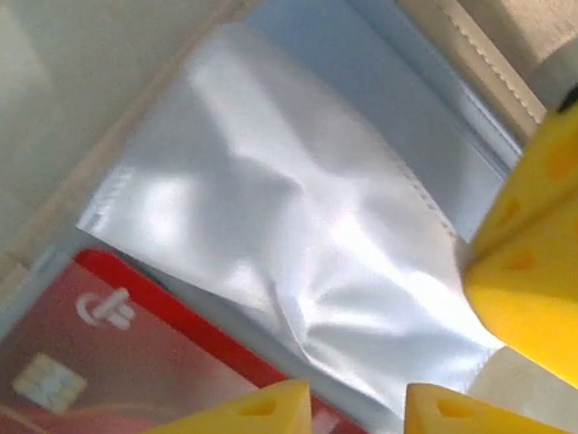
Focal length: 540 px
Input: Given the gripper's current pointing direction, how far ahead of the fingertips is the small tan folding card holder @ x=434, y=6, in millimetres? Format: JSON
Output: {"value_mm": 66}
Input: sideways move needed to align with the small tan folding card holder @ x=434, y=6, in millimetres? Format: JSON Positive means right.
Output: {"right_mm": 18}
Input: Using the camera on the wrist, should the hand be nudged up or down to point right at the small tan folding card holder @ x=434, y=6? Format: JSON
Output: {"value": "up"}
